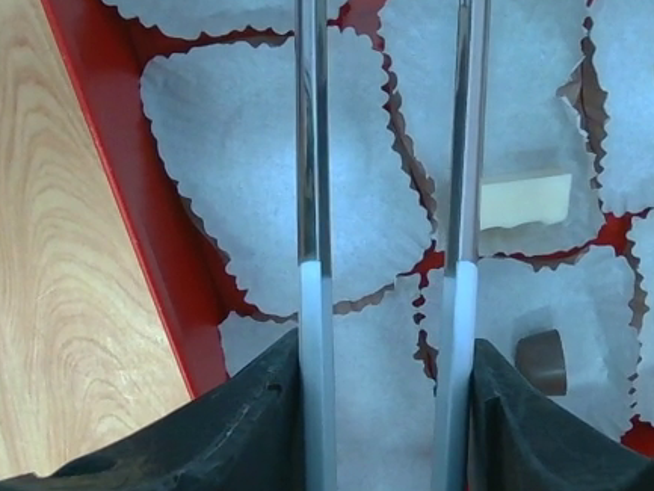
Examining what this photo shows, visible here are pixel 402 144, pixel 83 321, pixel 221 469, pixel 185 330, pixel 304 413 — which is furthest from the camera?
pixel 83 321

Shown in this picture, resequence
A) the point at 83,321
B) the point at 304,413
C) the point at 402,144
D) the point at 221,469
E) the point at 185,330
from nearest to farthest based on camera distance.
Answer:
1. the point at 221,469
2. the point at 304,413
3. the point at 185,330
4. the point at 402,144
5. the point at 83,321

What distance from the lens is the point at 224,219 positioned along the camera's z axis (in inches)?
8.18

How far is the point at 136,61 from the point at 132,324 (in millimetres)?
88

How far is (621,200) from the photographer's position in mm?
204

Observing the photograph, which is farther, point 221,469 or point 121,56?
point 121,56

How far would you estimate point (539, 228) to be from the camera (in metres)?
0.20

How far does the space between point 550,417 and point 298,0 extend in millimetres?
102

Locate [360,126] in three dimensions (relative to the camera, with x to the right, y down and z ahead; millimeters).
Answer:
(11, -37, 201)

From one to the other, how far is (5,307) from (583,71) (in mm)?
205

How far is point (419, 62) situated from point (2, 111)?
0.13 m

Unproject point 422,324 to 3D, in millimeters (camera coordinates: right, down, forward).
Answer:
(32, 26, 211)

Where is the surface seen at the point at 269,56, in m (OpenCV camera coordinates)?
(-0.016, -0.056, 0.197)

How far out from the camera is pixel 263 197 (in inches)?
8.12

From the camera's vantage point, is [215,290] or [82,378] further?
[82,378]

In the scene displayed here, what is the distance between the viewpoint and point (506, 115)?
195 mm

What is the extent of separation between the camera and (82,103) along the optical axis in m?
0.16

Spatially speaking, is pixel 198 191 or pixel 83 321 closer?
pixel 198 191

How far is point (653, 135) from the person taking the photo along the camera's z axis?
0.20 meters

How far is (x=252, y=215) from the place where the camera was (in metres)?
0.21

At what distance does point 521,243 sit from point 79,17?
141mm

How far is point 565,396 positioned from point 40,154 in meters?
0.19

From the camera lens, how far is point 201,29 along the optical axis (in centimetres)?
19.6
